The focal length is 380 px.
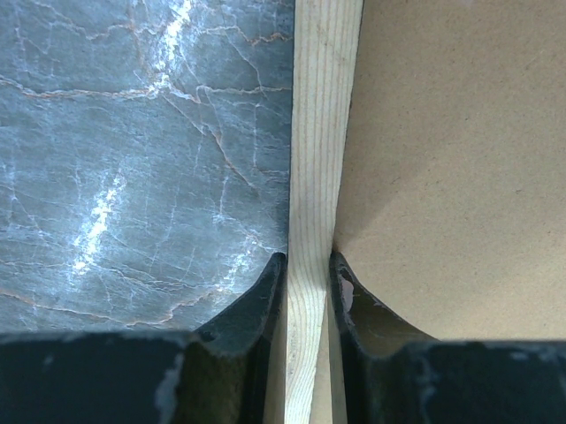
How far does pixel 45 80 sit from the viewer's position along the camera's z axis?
0.390 ft

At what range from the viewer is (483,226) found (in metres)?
0.139

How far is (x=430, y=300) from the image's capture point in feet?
0.543

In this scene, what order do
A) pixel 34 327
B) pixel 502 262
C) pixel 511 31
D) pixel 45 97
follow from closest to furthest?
pixel 511 31 < pixel 45 97 < pixel 502 262 < pixel 34 327

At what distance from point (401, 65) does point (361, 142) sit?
26 millimetres

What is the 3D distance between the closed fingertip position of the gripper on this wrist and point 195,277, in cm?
5.4

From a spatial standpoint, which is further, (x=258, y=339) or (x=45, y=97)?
(x=45, y=97)

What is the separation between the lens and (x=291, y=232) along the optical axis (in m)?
0.140

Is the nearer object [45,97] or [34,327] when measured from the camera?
[45,97]

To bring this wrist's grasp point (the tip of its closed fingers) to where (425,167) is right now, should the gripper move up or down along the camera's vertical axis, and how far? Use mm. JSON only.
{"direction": "up", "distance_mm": 34}

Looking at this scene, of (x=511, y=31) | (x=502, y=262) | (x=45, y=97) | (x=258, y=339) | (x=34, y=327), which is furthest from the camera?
(x=34, y=327)

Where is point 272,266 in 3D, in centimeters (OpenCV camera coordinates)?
(-0.3, 1.8, 12.5)

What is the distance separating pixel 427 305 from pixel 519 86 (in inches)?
3.93

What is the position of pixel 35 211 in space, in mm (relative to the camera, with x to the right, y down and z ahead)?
(-92, 0, 150)

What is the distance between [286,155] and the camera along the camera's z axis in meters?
0.132

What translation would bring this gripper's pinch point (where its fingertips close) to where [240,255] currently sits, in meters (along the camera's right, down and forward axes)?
(-0.028, -0.001, 0.013)

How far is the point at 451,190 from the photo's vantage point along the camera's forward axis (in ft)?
0.429

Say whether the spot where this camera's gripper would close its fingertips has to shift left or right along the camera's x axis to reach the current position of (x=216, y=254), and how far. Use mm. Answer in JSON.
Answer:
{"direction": "left", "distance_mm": 38}

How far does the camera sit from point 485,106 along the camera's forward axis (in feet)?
0.367

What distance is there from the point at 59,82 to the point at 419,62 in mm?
106

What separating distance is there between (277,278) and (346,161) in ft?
0.148

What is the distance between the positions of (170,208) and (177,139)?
30mm

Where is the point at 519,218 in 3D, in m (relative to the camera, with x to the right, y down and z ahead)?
(0.089, 0.002, 0.136)

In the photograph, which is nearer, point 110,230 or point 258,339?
point 258,339

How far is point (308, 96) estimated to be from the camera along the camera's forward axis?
0.112 metres

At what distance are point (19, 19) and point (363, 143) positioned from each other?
4.03 inches

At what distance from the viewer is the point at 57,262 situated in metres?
0.168
